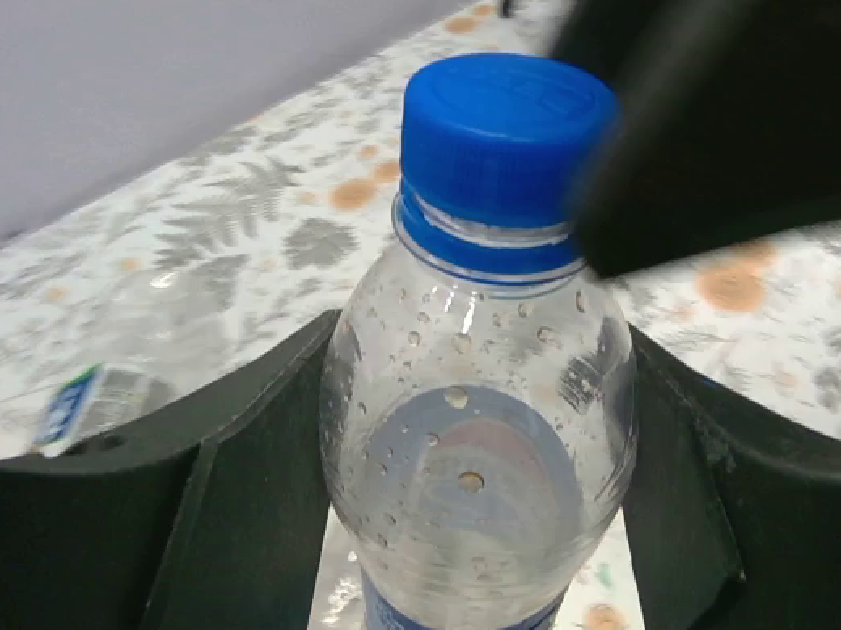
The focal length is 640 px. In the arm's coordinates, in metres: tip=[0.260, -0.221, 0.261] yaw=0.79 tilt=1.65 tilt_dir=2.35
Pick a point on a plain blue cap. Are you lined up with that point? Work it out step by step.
Plain blue cap: at (502, 126)
Where the gripper would land, going straight down: (522, 617)
Error right in the picture ≈ 0.010 m, after correcting for the viewing angle (in raw pixels, the point is left of the landing spot)
Error up in the picture ≈ -0.028 m, after correcting for the viewing angle (in raw pixels, the point is above the landing spot)
Picture right, in the arm's axes = (cos(yaw), sin(yaw)) = (cos(0.79), sin(0.79)) = (0.704, 0.710)
Picture up, in the arm's axes = (-sin(yaw), cos(yaw)) = (-0.710, 0.704)
Move = error right × picture right + error up × picture up = 0.010 × (0.704, 0.710) + (-0.028) × (-0.710, 0.704) = (0.027, -0.013) m
Target = tip + move = (0.260, -0.221) + (0.027, -0.013) = (0.287, -0.234) m
Length of the move = √(0.027² + (-0.013)²) = 0.030 m
Lined up (within 0.02 m)? 0.030 ≥ 0.02, so no
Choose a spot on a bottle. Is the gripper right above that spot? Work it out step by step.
Bottle: at (481, 432)
Where the gripper would land, going straight down: (522, 617)
Error right in the picture ≈ 0.003 m
Error up in the picture ≈ -0.045 m, after correcting for the viewing angle (in raw pixels, the point is above the landing spot)
Picture right, in the arm's axes = (cos(yaw), sin(yaw)) = (cos(0.79), sin(0.79)) = (0.704, 0.710)
Picture up, in the arm's axes = (-sin(yaw), cos(yaw)) = (-0.710, 0.704)
Move = error right × picture right + error up × picture up = 0.003 × (0.704, 0.710) + (-0.045) × (-0.710, 0.704) = (0.034, -0.030) m
Target = tip + move = (0.260, -0.221) + (0.034, -0.030) = (0.294, -0.251) m
Length of the move = √(0.034² + (-0.030)²) = 0.045 m
Lined up (within 0.02 m)? 0.045 ≥ 0.02, so no
